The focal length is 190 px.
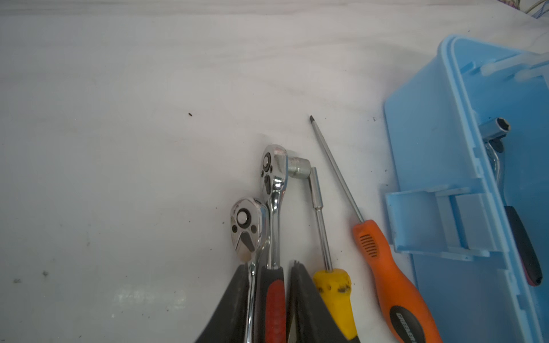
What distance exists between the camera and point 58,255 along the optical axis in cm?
12.2

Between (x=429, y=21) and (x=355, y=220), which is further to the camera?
(x=429, y=21)

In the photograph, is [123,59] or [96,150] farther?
[123,59]

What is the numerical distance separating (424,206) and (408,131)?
0.211 ft

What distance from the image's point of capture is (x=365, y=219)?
0.175 metres

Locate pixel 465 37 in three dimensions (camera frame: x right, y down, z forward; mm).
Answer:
(154, -96, 153)

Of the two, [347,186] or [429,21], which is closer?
[347,186]

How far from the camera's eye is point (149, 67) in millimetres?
165

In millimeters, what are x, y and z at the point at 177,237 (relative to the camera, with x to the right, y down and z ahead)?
(-68, 48, 138)

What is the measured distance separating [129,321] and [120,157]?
0.338 feet

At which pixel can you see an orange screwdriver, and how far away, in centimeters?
(386, 267), 14.9 centimeters

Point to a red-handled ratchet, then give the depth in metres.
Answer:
(274, 190), 0.142 metres

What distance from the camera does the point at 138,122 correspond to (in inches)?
5.97

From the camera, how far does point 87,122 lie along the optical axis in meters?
0.144

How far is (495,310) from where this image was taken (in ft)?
0.379

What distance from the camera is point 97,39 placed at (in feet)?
0.528

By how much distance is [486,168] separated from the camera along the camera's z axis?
0.122 meters

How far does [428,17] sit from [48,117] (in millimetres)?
439

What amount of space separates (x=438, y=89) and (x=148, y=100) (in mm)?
231
